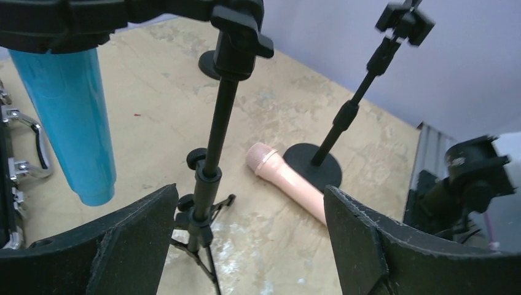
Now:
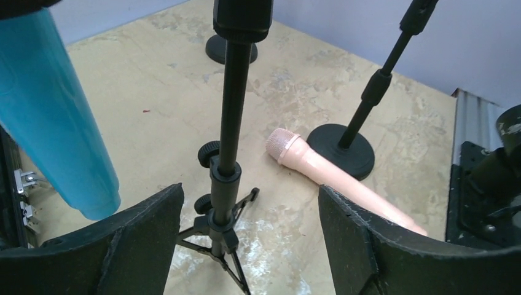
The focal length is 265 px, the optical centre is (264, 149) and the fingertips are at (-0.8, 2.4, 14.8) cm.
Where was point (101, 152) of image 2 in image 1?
[108, 146]
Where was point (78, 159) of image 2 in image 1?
[90, 152]
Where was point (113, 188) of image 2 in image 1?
[111, 180]
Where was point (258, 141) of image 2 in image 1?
[239, 152]
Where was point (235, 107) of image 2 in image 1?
[222, 124]
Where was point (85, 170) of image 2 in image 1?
[93, 159]
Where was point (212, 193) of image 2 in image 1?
[194, 193]
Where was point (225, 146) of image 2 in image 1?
[211, 151]
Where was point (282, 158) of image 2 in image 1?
[259, 169]
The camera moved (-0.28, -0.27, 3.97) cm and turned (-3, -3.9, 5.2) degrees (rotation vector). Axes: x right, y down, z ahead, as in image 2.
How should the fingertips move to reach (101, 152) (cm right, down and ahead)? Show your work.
Match in image 1: (108, 146)
Lens distortion: small
Corrected for the turn = (108, 146) rotated by (3, 3.9, -5.2) degrees = (131, 145)
Shift in x = 131 - 101 = 30 px
Pixels from centre = 131 - 264 = -133 px
Depth = (focal length * move right - pixels from centre * move ahead) / shift = (265 * (-0.28) - (-133) * 3.97) / 30 = (-74.2 - (-528.01)) / 30 = 453.81 / 30 = 15.1 cm
Right of the camera = (x - centre x) * depth / focal length = (101 - 264) * 15.1 / 265 = -9.3 cm
Down from the camera = (y - centre y) * depth / focal length = (152 - 149) * 15.1 / 265 = 0.2 cm
From the fingertips = (right, down, depth) - fingertips = (-9.3, 0.2, 15.1) - (-0.8, 2.4, 14.8) = (-8.5, -2.2, 0.3) cm
Between the fingers? no
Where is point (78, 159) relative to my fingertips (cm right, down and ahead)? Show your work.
Match in image 1: (90, 152)
Lens distortion: small
Corrected for the turn = (90, 152) rotated by (3, 3.9, -5.2) degrees = (115, 153)
Shift in x = 115 - 78 = 37 px
Pixels from centre = 115 - 264 = -149 px
Depth = (focal length * move right - pixels from centre * move ahead) / shift = (265 * (-0.28) - (-149) * 3.97) / 37 = (-74.2 - (-591.53)) / 37 = 517.33 / 37 = 14.0 cm
Right of the camera = (x - centre x) * depth / focal length = (78 - 264) * 14.0 / 265 = -9.8 cm
Down from the camera = (y - centre y) * depth / focal length = (159 - 149) * 14.0 / 265 = 0.5 cm
From the fingertips = (right, down, depth) - fingertips = (-9.8, 0.5, 14.0) - (-0.8, 2.4, 14.8) = (-9.0, -1.9, -0.8) cm
Between the fingers? no
